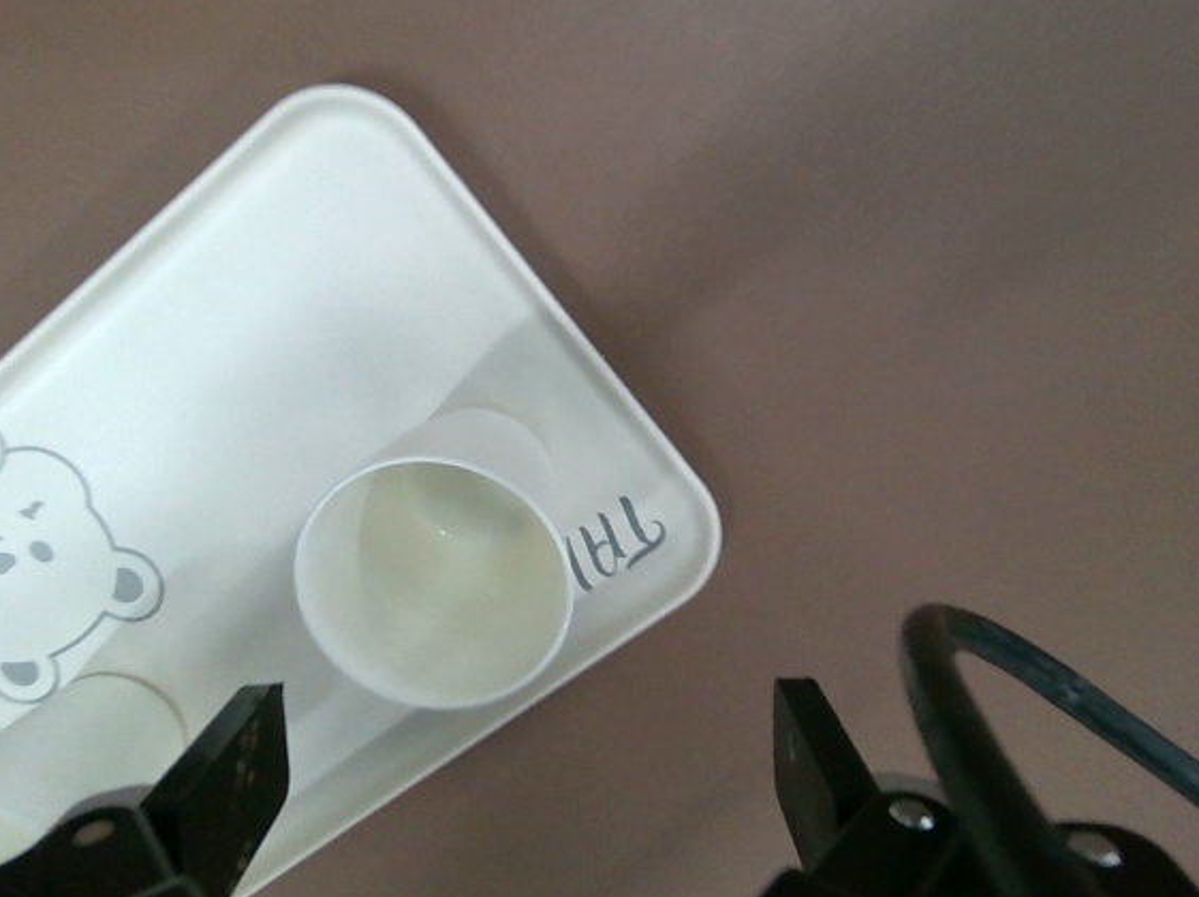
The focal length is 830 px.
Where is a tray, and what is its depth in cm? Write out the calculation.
Pixel: (101, 507)
Endpoints: (65, 301), (437, 766)
Size in the image = sqrt((437 - 65)^2 + (766 - 301)^2) = 595 px
True size: about 22.1 cm
Distance = focal length * true size / size in the image = 830 * 22.1 / 595 = 30.8 cm
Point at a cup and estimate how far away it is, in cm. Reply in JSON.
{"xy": [454, 494], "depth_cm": 30.1}
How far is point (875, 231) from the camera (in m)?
0.281
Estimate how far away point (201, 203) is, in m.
0.275
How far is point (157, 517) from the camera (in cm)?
30.7
